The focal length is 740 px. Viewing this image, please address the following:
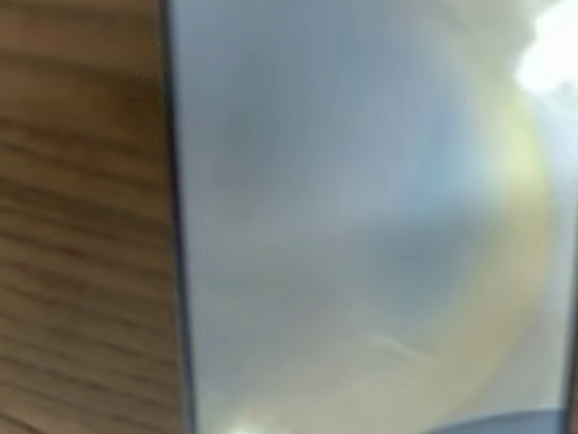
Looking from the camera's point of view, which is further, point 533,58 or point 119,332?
point 119,332

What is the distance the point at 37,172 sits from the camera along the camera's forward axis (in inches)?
5.73

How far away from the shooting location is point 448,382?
13.9cm

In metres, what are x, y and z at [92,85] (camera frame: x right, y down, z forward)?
(-0.034, -0.024, 0.140)

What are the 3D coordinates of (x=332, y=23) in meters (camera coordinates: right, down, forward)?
(0.007, -0.032, 0.122)

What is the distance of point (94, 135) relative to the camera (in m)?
0.142

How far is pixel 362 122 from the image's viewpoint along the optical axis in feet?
0.414

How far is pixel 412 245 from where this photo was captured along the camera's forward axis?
13.2 cm

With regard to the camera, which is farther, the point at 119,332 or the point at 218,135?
the point at 119,332

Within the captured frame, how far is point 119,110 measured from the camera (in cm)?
14.1

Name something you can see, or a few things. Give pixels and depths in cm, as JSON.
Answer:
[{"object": "phone", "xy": [382, 209], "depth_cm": 13.0}]

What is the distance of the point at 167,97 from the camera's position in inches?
5.28

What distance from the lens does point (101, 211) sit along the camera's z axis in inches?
5.76

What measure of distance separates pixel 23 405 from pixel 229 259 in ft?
0.192

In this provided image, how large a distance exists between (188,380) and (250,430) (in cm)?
1.7

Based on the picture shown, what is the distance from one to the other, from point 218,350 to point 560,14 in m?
0.086

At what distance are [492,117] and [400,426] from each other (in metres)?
0.062
